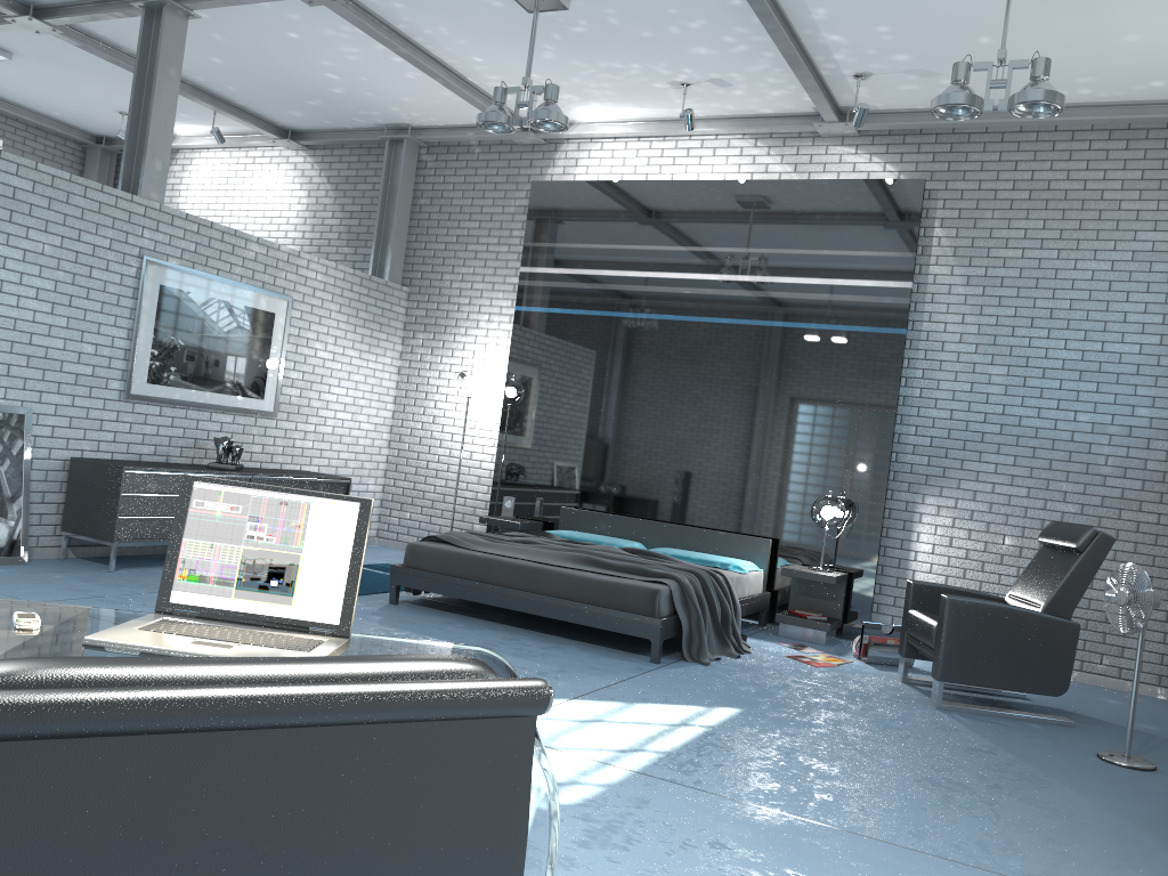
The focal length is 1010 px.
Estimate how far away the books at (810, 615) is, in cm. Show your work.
Edge pixels: (788, 612), (827, 619)
Actual size ≈ 29.2 cm
Size in the image = √((827 − 788)² + (619 − 612)²) = 40 px
Depth = focal length × actual size ÷ size in the image = 1010 × 29.2 ÷ 40 = 737.3 cm
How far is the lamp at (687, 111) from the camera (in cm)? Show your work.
Edge pixels: (685, 83), (687, 132)
Actual size ≈ 37.4 cm
Size in the image = √((687 − 685)² + (132 − 83)²) = 49 px
Depth = focal length × actual size ÷ size in the image = 1010 × 37.4 ÷ 49 = 770.9 cm
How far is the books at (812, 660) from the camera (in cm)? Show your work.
Edge pixels: (787, 655), (845, 662)
Actual size ≈ 38.0 cm
Size in the image = √((845 − 787)² + (662 − 655)²) = 58 px
Depth = focal length × actual size ÷ size in the image = 1010 × 38.0 ÷ 58 = 661.7 cm
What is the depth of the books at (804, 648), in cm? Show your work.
Edge pixels: (778, 645), (824, 652)
Actual size ≈ 32.0 cm
Size in the image = √((824 − 778)² + (652 − 645)²) = 47 px
Depth = focal length × actual size ÷ size in the image = 1010 × 32.0 ÷ 47 = 687.7 cm
